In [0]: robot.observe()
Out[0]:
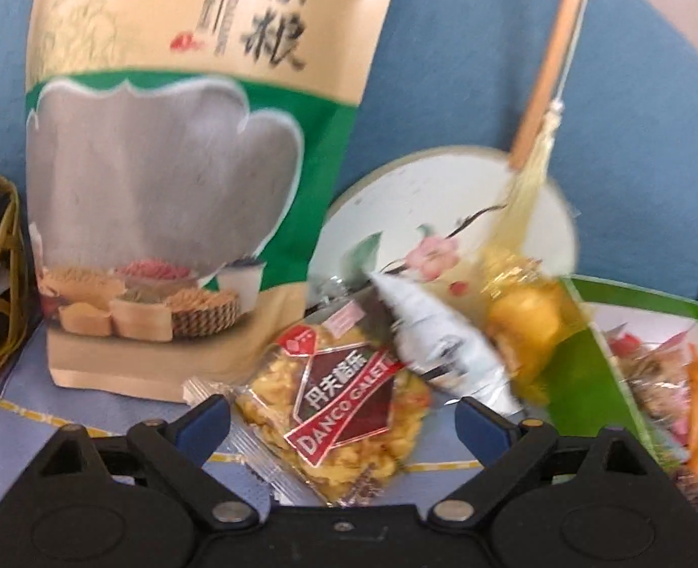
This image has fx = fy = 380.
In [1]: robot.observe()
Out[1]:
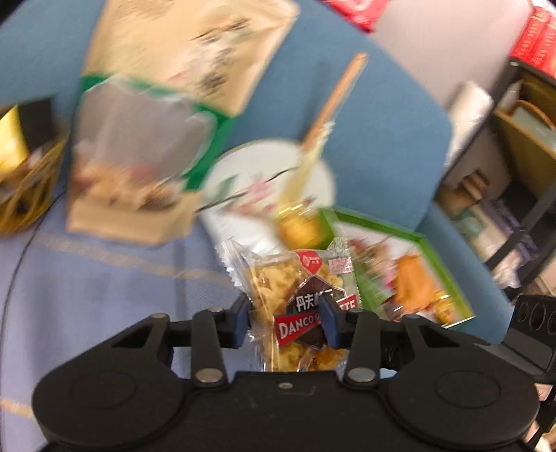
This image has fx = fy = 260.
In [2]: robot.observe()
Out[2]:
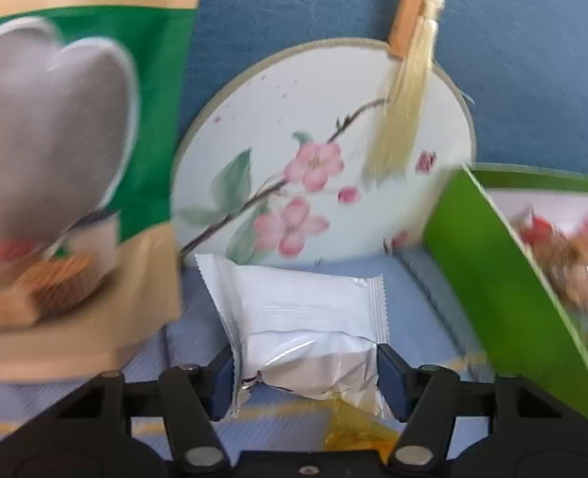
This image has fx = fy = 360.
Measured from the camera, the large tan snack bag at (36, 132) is 9.0 centimeters away.
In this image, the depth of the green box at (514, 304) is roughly 16.9 centimeters.
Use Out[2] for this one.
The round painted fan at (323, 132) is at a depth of 17.7 centimeters.
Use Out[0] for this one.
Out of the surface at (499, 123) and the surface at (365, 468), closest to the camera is the surface at (365, 468).
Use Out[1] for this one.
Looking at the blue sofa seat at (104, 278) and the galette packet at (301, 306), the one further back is the blue sofa seat.
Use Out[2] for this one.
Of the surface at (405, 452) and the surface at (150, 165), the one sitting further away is the surface at (150, 165).
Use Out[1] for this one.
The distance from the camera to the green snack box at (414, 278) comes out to 34.1 centimeters.
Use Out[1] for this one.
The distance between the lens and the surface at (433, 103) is 38.5 centimeters.
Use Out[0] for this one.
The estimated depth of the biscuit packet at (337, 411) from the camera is 15.9 centimeters.
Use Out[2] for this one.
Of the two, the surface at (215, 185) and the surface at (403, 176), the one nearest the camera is the surface at (215, 185).
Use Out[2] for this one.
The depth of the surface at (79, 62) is 8.9 centimeters.
